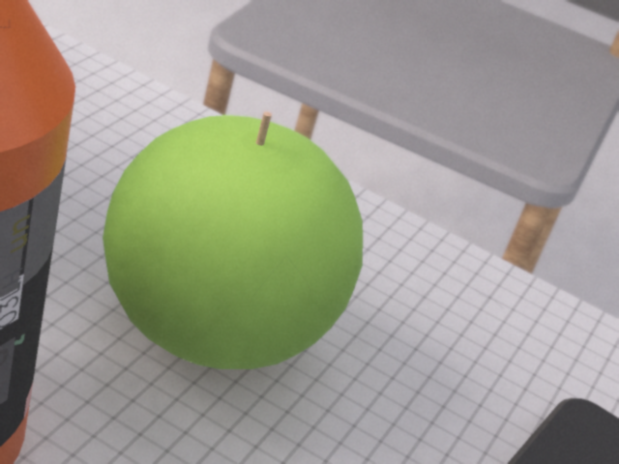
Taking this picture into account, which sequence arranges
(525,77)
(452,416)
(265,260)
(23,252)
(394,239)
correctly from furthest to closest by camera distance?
(525,77) > (394,239) > (452,416) > (265,260) > (23,252)

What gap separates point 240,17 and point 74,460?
3.502 ft

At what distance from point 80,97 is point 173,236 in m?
0.170

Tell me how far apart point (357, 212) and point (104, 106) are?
0.528ft

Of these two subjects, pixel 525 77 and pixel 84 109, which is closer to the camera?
pixel 84 109

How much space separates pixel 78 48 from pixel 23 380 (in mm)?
239

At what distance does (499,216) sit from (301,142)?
170.3cm

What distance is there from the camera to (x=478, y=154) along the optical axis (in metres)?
1.234

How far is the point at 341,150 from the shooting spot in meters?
2.072

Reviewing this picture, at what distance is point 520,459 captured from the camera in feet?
1.184

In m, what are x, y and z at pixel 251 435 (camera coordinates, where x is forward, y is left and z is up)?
(0.353, 0.017, -0.061)

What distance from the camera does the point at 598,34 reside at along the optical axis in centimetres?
276.2

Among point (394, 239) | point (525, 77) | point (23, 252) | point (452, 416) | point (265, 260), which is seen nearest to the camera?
point (23, 252)

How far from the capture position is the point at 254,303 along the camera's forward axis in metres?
0.330

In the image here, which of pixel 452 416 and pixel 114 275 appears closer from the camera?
pixel 114 275

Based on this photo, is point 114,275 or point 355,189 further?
point 355,189

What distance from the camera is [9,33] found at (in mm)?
246

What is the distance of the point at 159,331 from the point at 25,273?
0.074m

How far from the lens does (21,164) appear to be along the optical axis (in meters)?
0.251

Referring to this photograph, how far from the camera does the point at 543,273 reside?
6.297 feet

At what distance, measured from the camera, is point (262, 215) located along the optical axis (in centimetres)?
32.8

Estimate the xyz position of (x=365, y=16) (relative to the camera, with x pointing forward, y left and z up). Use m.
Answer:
(1.434, -0.067, 0.260)

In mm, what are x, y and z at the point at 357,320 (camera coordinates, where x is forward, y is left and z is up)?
(408, -16, -30)
